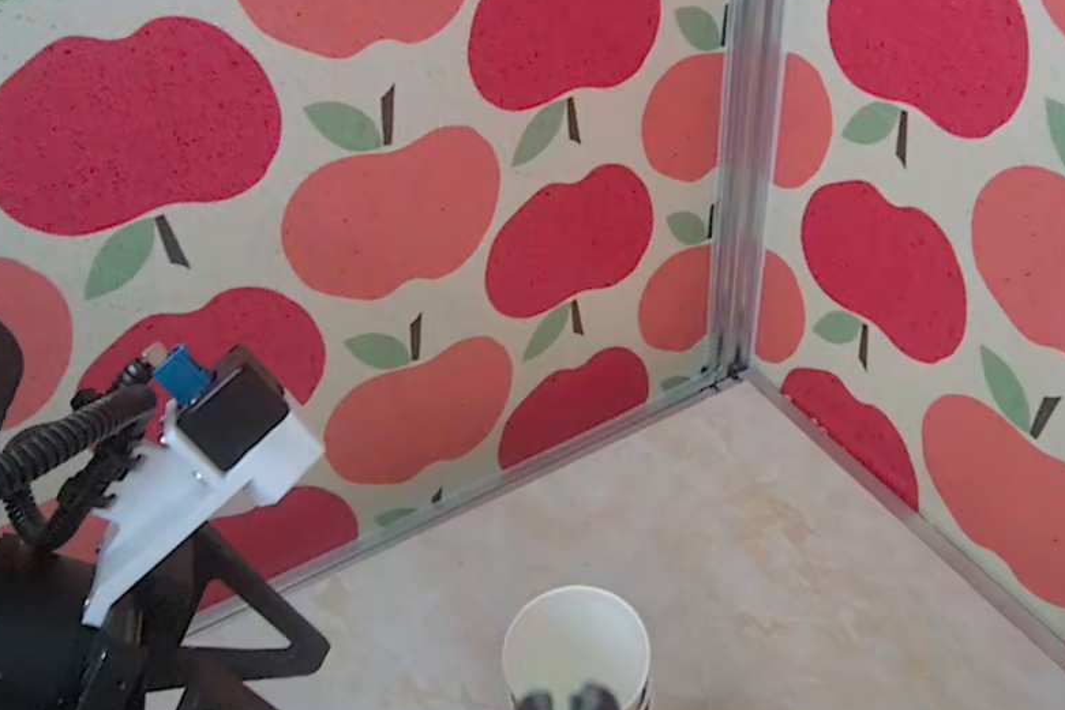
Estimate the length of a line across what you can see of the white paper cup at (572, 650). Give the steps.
True size ≈ 8.9 cm
Edge pixels: (511, 625), (648, 682)
Size in the image = √((648 - 511)² + (682 - 625)²) = 148 px
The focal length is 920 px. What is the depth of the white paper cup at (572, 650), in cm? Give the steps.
Distance from the camera = focal length × true size / size in the image = 920 × 8.9 / 148 = 55.3 cm
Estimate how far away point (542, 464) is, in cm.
87.9
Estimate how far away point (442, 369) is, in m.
0.852
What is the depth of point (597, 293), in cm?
91.6
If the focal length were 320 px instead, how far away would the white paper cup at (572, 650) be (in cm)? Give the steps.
Distance from the camera = focal length × true size / size in the image = 320 × 8.9 / 148 = 19.2 cm
